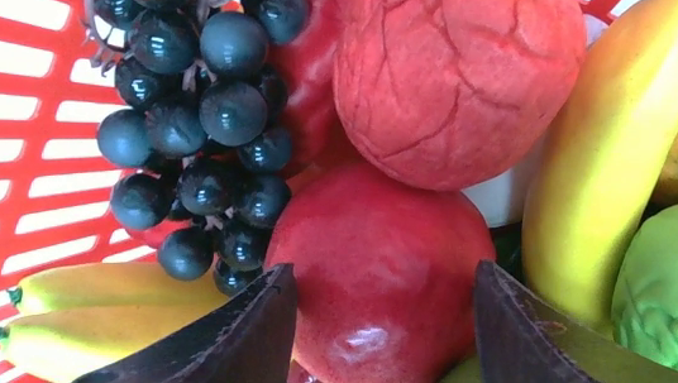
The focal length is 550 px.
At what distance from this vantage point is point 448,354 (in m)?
0.143

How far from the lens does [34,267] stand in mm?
207

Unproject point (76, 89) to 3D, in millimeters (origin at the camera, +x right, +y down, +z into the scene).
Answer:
(-82, -32, 178)

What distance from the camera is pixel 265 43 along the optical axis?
0.488ft

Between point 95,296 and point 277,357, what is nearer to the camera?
point 277,357

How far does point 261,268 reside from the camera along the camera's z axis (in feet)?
0.556

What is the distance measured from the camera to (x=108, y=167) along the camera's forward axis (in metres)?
0.212

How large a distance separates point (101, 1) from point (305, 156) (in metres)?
0.067

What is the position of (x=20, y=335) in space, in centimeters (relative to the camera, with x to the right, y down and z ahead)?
(-9.8, 4.5, 17.5)

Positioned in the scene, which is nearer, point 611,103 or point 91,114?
point 611,103

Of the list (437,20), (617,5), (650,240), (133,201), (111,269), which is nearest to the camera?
(437,20)

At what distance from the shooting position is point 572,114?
14.2cm

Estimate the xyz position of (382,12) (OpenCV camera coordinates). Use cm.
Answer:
(1.0, -4.1, 12.3)

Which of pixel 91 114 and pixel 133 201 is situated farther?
pixel 91 114

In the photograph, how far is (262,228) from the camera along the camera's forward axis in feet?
0.543

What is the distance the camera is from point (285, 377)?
0.407 ft

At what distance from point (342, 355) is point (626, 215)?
3.36 inches

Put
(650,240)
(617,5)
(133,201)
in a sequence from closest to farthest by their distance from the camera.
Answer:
(650,240) < (133,201) < (617,5)

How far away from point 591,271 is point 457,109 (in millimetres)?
71

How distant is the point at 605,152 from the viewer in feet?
0.439

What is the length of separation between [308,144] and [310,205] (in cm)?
2.7

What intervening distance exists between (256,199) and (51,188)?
0.080 meters

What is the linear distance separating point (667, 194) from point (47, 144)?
0.645 ft
